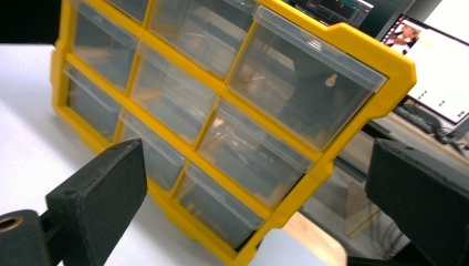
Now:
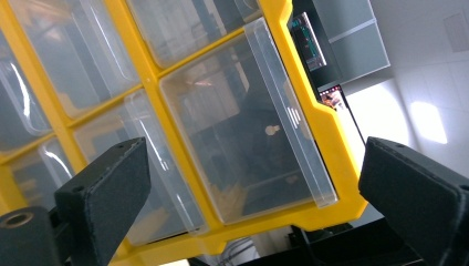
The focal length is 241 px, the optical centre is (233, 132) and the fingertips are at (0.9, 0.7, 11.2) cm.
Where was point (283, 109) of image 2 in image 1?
[309, 47]
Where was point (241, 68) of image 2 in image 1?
[275, 51]
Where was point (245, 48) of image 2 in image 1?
[266, 32]
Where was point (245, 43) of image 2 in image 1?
[262, 28]
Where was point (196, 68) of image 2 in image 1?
[244, 68]
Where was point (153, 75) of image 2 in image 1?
[223, 87]
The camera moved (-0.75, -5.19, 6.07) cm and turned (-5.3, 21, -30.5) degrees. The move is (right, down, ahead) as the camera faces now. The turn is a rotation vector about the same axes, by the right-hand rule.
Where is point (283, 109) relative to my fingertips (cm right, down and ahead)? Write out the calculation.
In image 1: (309, 47)
Lens distortion: small
Without the rotation = (309, 47) rotated by (5.3, -21, 30.5) degrees = (259, 56)
Parallax in y = 56 - 109 = -53 px
Pixels from centre = 56 - 132 = -76 px
Depth = (focal length · move down - pixels from centre · move ahead) / parallax = (241 · (-5.19) - (-76) · 6.07) / (-53) = (-1250.79 - (-461.32)) / (-53) = -789.47 / (-53) = 14.9 cm
Right of the camera = (x - centre x) · depth / focal length = (283 - 233) · 14.9 / 241 = 3.1 cm
Down from the camera = (y - centre y) · depth / focal length = (109 - 132) · 14.9 / 241 = -1.4 cm
From the fingertips = (right, down, depth) - fingertips = (3.1, -1.4, 14.9) - (0.9, 0.7, 11.2) = (2.2, -2.1, 3.7) cm
If I closed now, would that point be between the fingertips? no
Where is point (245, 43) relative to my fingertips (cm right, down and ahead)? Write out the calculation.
In image 1: (262, 28)
Lens distortion: small
Without the rotation = (262, 28) rotated by (5.3, -21, 30.5) degrees = (233, 10)
Parallax in y = 10 - 43 = -33 px
Pixels from centre = 10 - 132 = -122 px
Depth = (focal length · move down - pixels from centre · move ahead) / parallax = (241 · (-5.19) - (-122) · 6.07) / (-33) = (-1250.79 - (-740.54)) / (-33) = -510.25 / (-33) = 15.5 cm
Right of the camera = (x - centre x) · depth / focal length = (245 - 233) · 15.5 / 241 = 0.8 cm
Down from the camera = (y - centre y) · depth / focal length = (43 - 132) · 15.5 / 241 = -5.7 cm
From the fingertips = (right, down, depth) - fingertips = (0.8, -5.7, 15.5) - (0.9, 0.7, 11.2) = (-0.1, -6.4, 4.3) cm
If I closed now, would that point be between the fingertips? no
